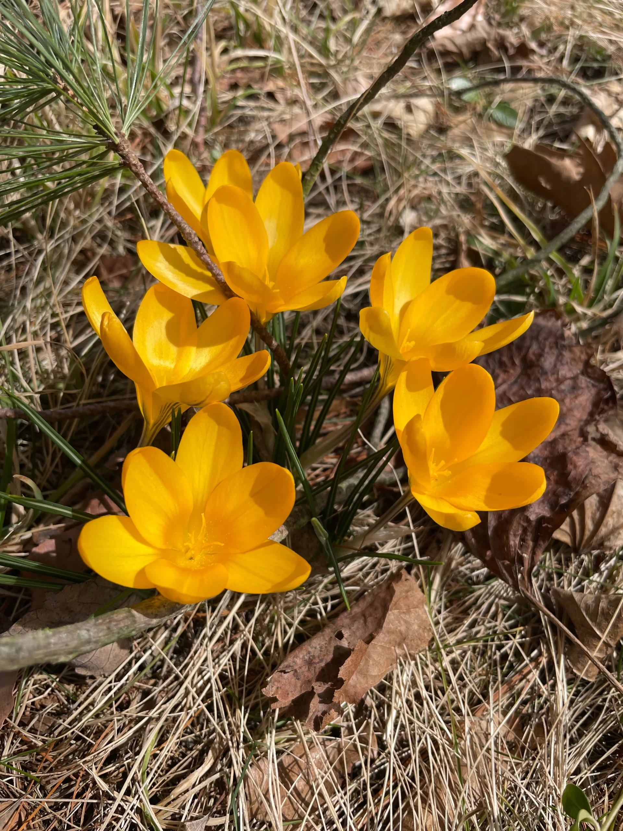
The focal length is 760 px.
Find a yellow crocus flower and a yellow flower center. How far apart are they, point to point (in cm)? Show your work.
Yellow crocus flower: pixel (198, 518), depth ≈ 19.6 cm
Yellow flower center: pixel (198, 549), depth ≈ 19.3 cm
Offset in the image plane ≈ 0.7 cm
Depth offset = 19.6 − 19.3 = 0.3 cm
Straight-line distance = √(offset in the image plane² + depth offset²) = √(0.7² + 0.3²) = 0.8 cm
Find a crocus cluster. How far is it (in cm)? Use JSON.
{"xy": [204, 363], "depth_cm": 20.5}
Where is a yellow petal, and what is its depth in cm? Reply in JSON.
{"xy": [281, 212], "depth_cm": 21.8}
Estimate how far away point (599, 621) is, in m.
0.26
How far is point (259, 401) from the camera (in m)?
0.23
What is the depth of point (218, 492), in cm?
19.2
